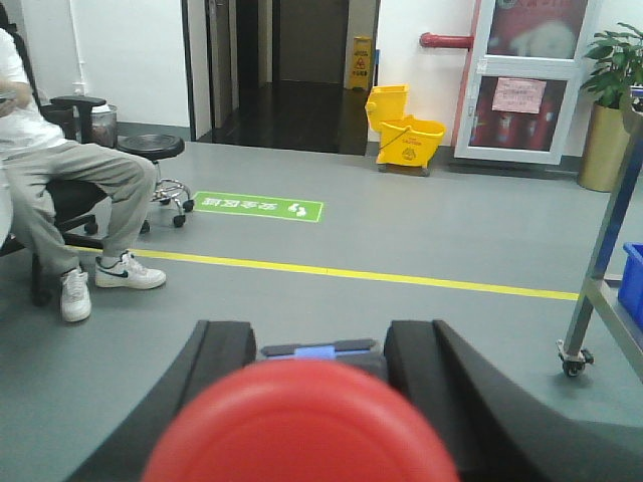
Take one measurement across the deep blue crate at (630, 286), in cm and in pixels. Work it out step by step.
True span ≈ 19.0 cm
Opposite edges: (630, 243), (630, 314)
Span in pixels = 314 - 243 = 71 px
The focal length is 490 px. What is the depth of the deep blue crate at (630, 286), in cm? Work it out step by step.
Distance from the camera = focal length × true span / span in pixels = 490 × 19.0 / 71 = 131.1 cm
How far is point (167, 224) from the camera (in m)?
2.541
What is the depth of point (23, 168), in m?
1.789
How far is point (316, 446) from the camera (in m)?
0.068
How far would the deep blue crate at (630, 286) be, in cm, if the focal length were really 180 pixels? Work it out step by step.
Distance from the camera = focal length × true span / span in pixels = 180 × 19.0 / 71 = 48.2 cm
